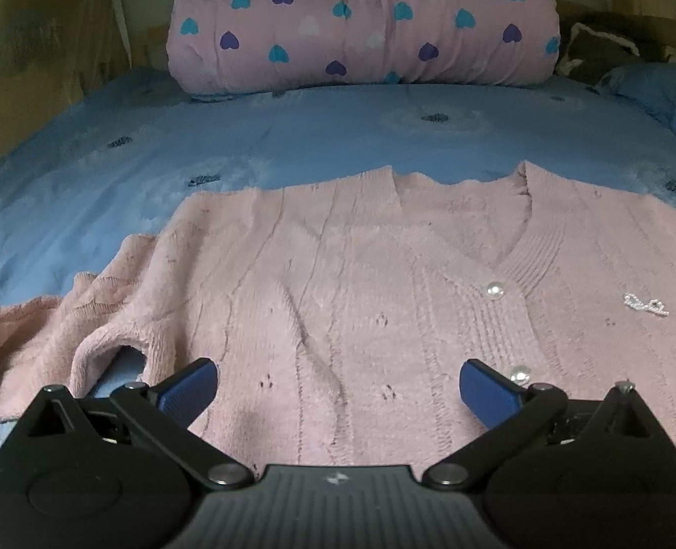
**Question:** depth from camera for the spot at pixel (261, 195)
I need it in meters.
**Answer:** 0.326 m

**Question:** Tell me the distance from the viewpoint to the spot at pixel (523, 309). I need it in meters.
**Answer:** 0.201 m

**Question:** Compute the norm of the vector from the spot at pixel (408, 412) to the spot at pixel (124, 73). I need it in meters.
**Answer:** 1.613 m

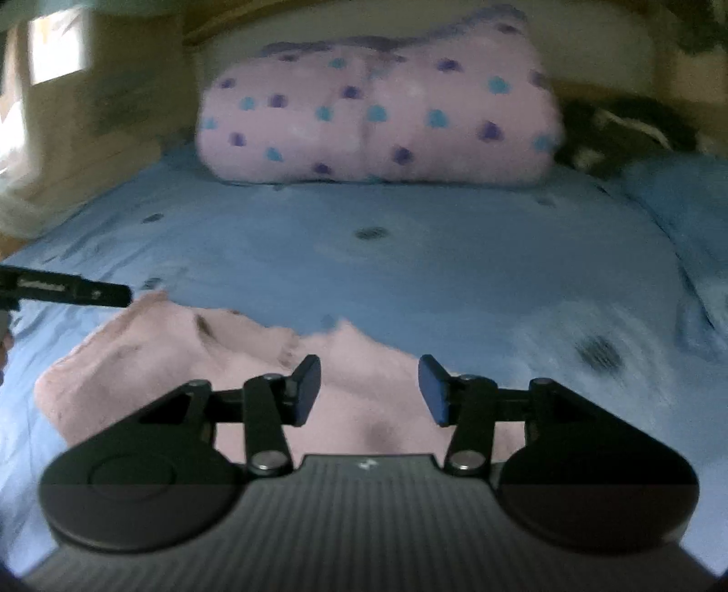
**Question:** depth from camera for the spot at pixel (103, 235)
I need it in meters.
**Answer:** 0.696 m

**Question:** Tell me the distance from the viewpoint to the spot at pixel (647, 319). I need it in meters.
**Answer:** 0.289 m

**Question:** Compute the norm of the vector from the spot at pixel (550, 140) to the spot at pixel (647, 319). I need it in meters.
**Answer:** 0.430 m

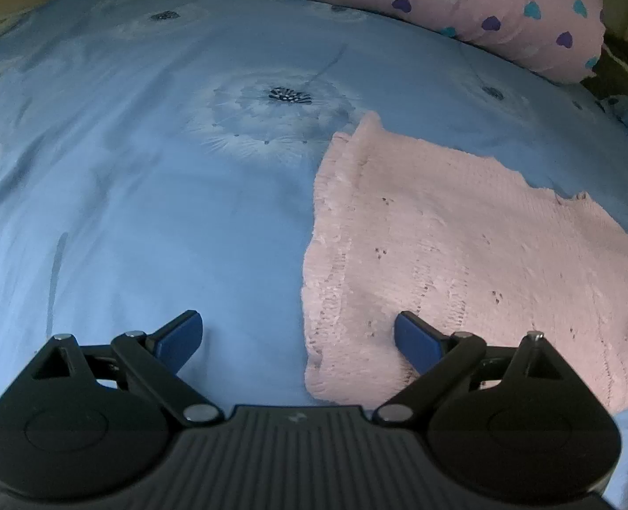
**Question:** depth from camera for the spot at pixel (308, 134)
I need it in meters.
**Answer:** 0.276 m

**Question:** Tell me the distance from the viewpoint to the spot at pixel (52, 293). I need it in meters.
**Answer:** 0.168 m

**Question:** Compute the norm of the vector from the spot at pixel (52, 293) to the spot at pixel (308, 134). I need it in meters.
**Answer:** 0.241 m

